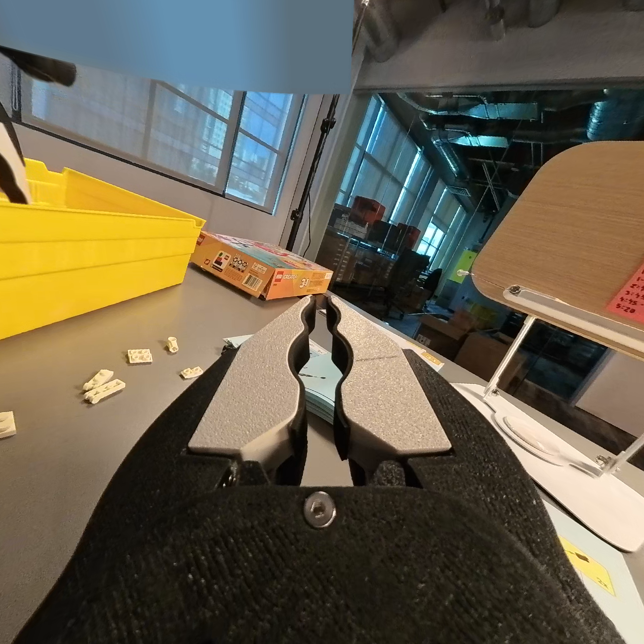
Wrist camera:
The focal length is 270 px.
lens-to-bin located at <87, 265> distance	23.3 cm
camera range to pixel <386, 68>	290.1 cm
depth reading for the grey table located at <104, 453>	15.3 cm
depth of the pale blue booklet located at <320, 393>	24.3 cm
